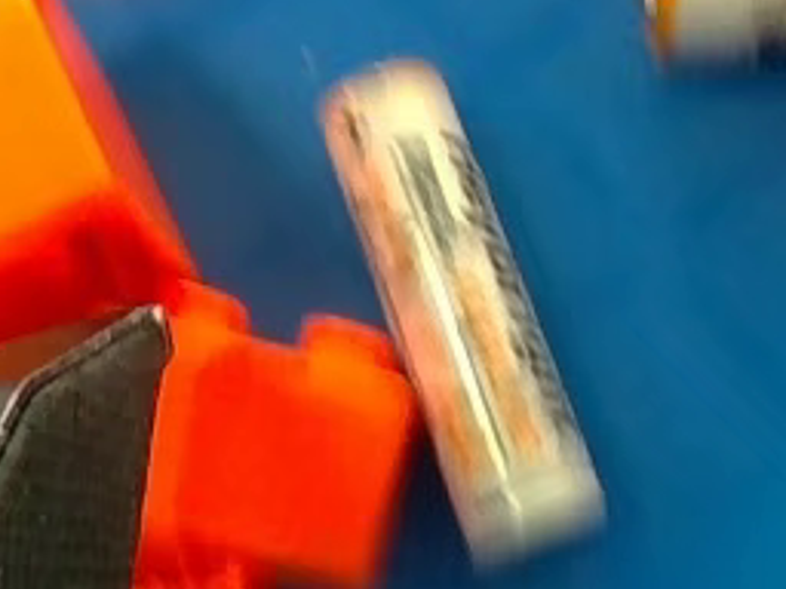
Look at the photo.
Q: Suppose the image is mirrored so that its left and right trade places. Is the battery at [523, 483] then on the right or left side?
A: left
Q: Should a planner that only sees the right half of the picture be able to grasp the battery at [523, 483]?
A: yes
